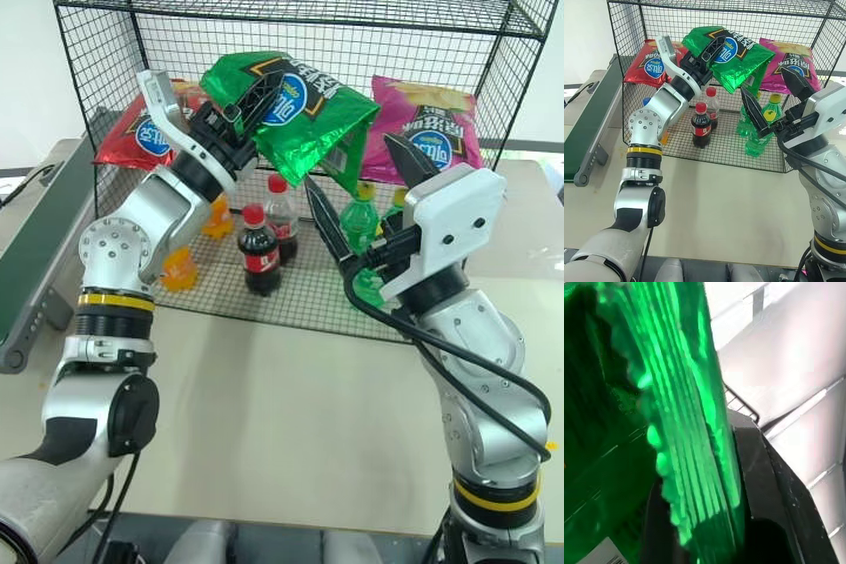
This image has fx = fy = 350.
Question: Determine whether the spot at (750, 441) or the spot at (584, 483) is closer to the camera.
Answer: spot at (750, 441)

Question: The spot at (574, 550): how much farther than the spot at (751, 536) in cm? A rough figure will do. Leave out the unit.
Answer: 4

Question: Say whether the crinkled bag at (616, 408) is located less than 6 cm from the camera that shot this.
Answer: Nope

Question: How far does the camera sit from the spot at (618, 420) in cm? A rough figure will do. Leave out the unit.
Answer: 10

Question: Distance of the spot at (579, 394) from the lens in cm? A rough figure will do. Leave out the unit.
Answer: 10

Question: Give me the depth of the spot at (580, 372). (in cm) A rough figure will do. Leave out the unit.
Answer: 10

